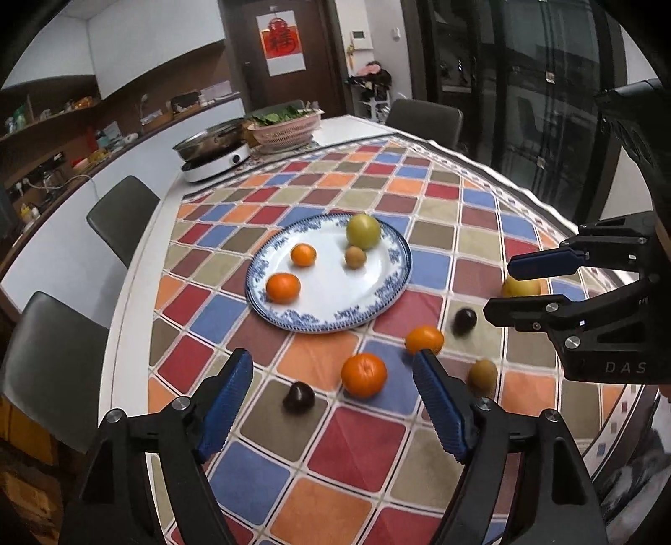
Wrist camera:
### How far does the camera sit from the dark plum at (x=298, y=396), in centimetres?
20.7 cm from the camera.

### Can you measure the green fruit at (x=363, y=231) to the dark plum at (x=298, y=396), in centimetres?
Just about 21.7 cm.

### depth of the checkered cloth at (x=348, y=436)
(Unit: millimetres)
It's 196 mm away.

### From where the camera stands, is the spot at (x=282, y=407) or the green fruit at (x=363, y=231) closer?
The spot at (x=282, y=407), it seems.

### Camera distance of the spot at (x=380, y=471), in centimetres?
The depth is 17.0 cm.

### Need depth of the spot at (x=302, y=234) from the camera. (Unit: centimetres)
Close to 39.1 cm.

